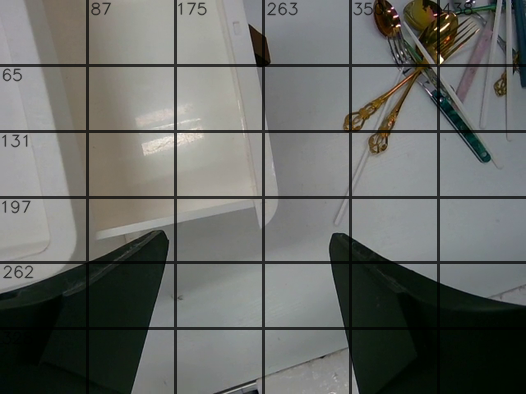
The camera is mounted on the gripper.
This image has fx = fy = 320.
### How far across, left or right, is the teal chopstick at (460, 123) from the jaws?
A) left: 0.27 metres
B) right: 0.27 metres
B

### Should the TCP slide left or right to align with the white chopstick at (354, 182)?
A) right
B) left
A

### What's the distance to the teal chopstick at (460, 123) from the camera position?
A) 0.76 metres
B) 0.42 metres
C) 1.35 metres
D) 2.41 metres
B

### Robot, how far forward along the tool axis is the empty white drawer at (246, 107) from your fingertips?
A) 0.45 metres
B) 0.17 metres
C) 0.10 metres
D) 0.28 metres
C

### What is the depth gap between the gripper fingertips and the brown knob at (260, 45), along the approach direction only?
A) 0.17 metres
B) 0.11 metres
A

